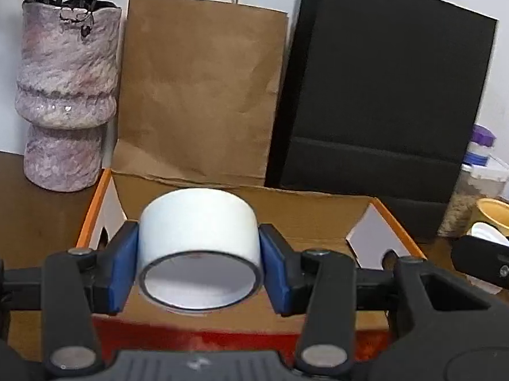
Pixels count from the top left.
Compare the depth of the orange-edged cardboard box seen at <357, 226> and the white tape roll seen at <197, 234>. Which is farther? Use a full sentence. Seen from the camera, of the orange-edged cardboard box seen at <357, 226> and the white tape roll seen at <197, 234> the further one is the orange-edged cardboard box.
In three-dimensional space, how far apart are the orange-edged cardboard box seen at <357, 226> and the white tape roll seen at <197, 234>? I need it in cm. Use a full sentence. A straight line from the orange-edged cardboard box seen at <357, 226> to the white tape roll seen at <197, 234> would be 44.1 centimeters long.
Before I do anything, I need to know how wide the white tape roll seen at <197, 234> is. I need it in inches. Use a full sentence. To grasp the white tape roll seen at <197, 234>, the gripper must open about 1.5 inches.
